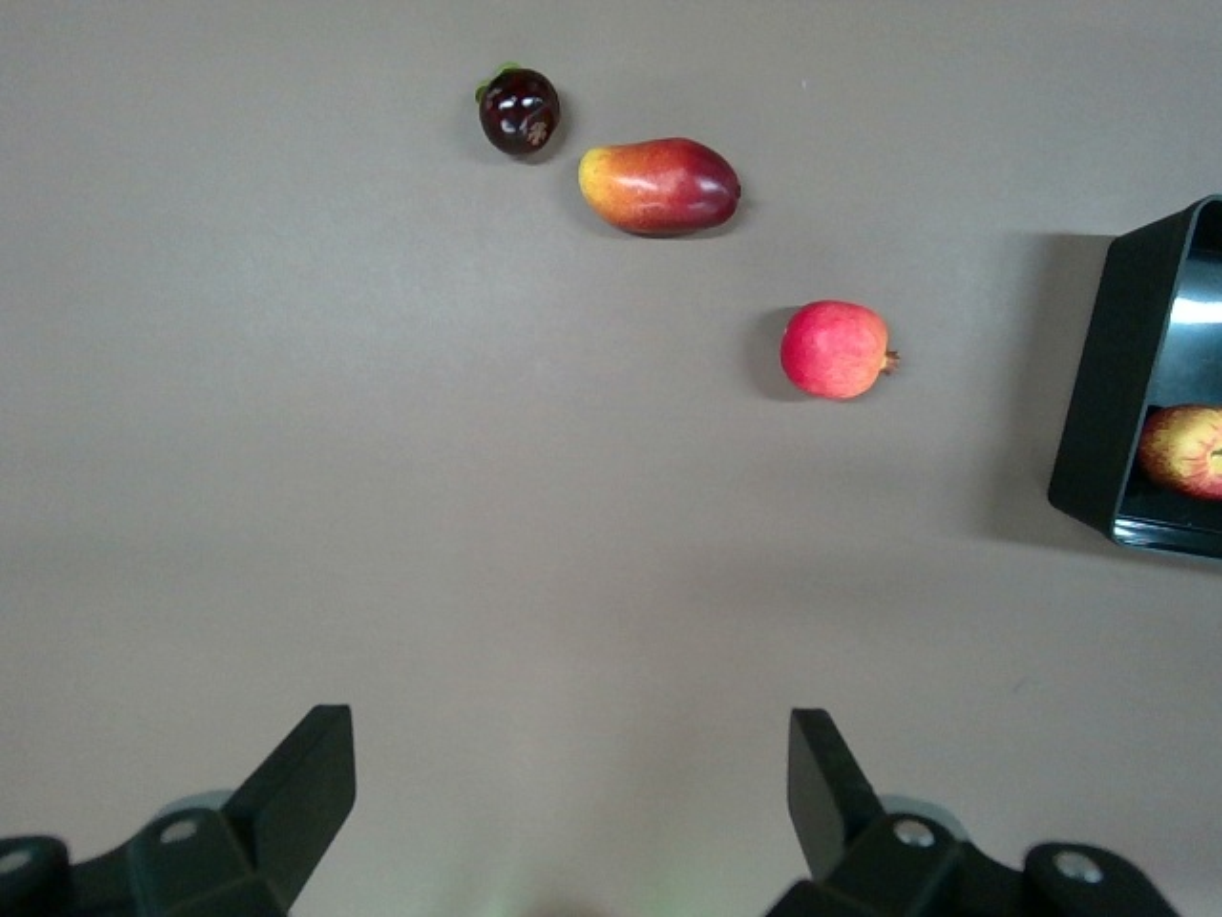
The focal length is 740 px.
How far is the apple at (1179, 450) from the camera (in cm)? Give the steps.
Physical size ≈ 6.3 cm
Edge pixels: (1179, 407), (1179, 491)
Size in pixels = 491 − 407 = 84 px
Distance = focal length × physical size ÷ size in pixels = 740 × 6.3 ÷ 84 = 55.5 cm
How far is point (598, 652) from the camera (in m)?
0.650
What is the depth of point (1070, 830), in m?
0.658
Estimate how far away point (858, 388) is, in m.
0.551
